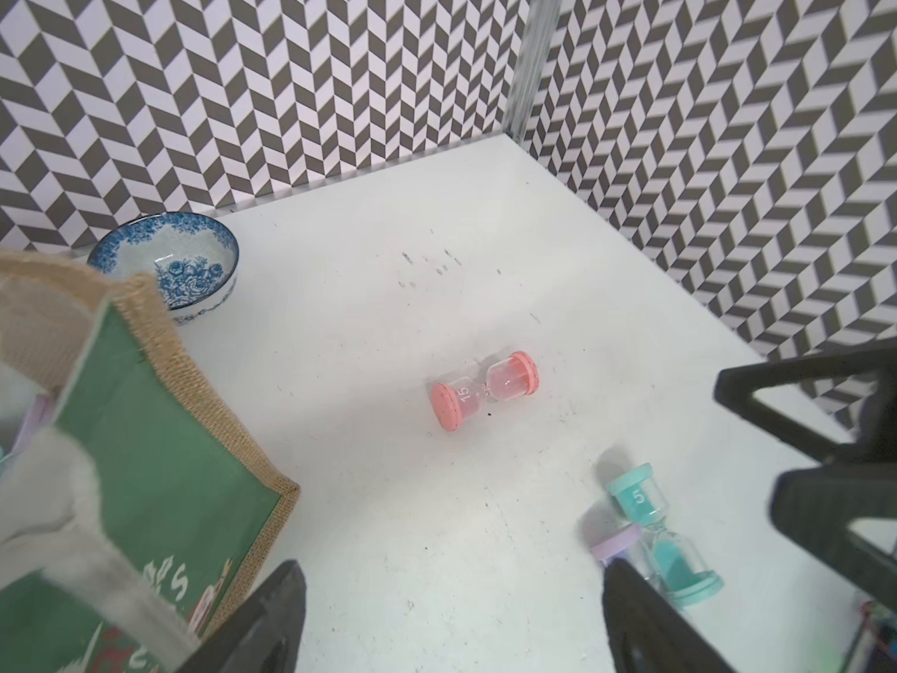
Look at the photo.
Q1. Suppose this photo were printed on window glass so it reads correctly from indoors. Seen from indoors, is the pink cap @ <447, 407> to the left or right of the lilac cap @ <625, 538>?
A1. Left

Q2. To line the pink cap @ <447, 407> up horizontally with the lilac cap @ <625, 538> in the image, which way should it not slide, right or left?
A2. Left

